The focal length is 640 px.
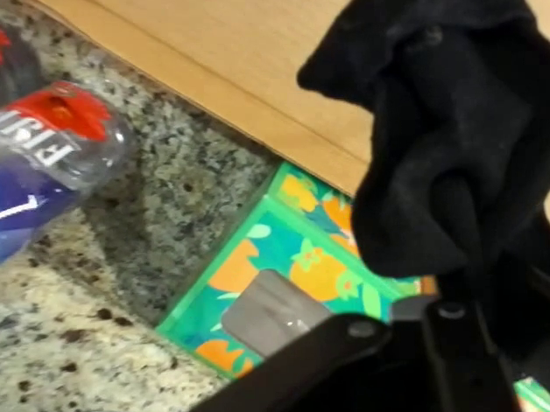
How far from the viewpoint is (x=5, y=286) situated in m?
0.372

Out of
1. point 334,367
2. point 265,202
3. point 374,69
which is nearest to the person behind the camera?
point 334,367

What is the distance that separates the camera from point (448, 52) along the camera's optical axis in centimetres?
13.7

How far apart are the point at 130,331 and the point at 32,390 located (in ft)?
0.237

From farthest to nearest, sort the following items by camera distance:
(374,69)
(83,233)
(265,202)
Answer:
(83,233) → (265,202) → (374,69)

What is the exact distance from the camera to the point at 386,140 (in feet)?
0.471

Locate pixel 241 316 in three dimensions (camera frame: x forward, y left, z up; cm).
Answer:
(37.5, 1.9, -6.4)

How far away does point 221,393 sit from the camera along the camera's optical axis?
0.338ft

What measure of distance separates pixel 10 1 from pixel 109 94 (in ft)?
0.254

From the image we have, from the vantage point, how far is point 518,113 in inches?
5.45

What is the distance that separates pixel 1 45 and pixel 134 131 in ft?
0.291

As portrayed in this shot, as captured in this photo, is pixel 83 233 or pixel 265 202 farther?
pixel 83 233

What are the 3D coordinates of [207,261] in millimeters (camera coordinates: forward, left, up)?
(390, 39, -34)

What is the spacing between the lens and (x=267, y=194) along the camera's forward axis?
34.8 cm

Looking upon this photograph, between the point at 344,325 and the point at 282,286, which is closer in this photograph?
the point at 344,325

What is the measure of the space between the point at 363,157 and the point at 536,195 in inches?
10.92

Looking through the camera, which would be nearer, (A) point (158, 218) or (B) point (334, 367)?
(B) point (334, 367)

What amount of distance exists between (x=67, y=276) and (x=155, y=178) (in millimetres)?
97

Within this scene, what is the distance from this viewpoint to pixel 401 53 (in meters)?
0.140

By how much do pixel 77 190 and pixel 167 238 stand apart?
10.3cm

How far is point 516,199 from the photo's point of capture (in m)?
0.141

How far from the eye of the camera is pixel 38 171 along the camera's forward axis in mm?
344

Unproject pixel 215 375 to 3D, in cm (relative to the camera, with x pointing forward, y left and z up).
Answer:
(39.4, 3.5, -10.3)
